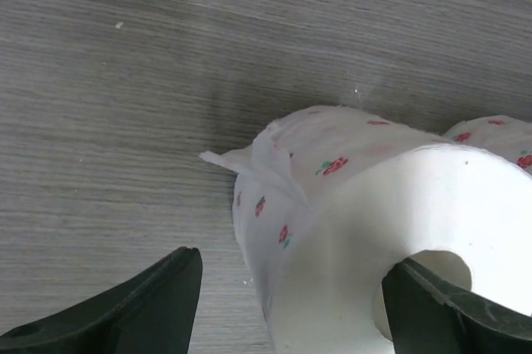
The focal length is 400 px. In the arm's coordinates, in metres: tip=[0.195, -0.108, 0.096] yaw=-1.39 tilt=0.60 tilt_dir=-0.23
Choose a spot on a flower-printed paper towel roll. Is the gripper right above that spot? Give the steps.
Flower-printed paper towel roll: at (348, 192)
Going straight down, the gripper lands at: (289, 260)
Gap right in the image ~ 0.008 m
Gap up in the image ~ 0.034 m
Image right, in the arm's axes = (cos(yaw), sin(yaw)) = (cos(-1.39), sin(-1.39)) = (0.180, -0.984)
Image up, in the arm's axes = (-sin(yaw), cos(yaw)) = (0.984, 0.180)
Move = gap right * image right + gap up * image up = 0.008 * (0.180, -0.984) + 0.034 * (0.984, 0.180) = (0.035, -0.002) m
Target = tip + move = (0.195, -0.108) + (0.035, -0.002) = (0.230, -0.110) m
Length of the move = sqrt(0.035**2 + (-0.002)**2) = 0.035 m
Lined up (within 0.02 m)? 0.035 >= 0.02, so no
